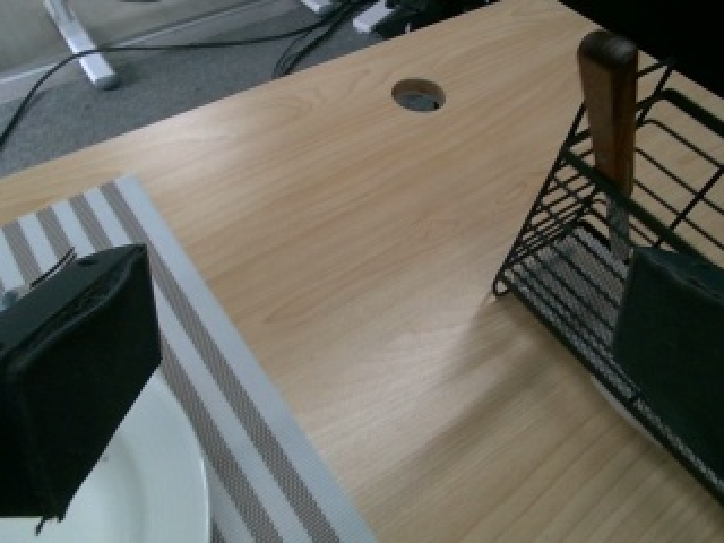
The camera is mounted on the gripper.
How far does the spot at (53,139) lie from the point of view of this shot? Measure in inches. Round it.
50in
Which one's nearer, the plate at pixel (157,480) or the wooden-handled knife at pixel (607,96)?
The wooden-handled knife
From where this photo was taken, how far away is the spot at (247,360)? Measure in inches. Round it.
11in
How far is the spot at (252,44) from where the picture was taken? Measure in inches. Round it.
62in
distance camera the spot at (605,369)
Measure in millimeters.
288mm
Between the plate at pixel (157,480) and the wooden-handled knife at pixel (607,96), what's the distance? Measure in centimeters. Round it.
24cm
